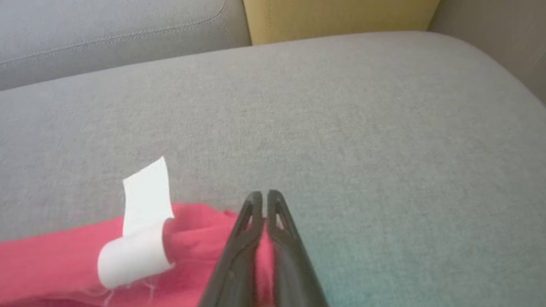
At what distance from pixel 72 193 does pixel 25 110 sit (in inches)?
6.03

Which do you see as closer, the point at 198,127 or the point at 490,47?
the point at 198,127

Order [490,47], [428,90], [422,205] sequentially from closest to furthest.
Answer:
[422,205], [428,90], [490,47]

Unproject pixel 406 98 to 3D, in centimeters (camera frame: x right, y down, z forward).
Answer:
(12.5, -5.1, 24.5)

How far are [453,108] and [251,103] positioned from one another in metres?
0.187

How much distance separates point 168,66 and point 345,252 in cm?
27.4

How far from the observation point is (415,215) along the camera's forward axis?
171 millimetres

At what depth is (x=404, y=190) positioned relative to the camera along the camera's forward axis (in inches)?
7.18

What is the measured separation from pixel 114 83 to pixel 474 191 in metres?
0.354

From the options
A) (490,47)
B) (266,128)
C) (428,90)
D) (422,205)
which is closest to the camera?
(422,205)

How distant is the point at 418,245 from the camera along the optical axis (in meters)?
0.159

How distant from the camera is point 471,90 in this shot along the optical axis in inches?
10.24

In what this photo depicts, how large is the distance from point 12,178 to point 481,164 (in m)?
0.383

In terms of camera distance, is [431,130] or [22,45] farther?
[22,45]

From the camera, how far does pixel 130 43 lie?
426 millimetres

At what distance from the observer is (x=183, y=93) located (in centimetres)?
25.3

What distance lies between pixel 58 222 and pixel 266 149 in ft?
0.536

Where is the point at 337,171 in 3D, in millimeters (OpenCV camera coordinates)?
(49, 14, 191)

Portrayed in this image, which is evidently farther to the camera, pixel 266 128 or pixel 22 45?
pixel 22 45

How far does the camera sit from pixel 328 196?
179mm

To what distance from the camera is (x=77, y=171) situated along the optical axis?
0.193 m

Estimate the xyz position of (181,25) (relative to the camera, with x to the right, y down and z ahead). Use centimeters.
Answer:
(-15.6, -21.7, 43.6)

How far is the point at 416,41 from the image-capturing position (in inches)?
12.90
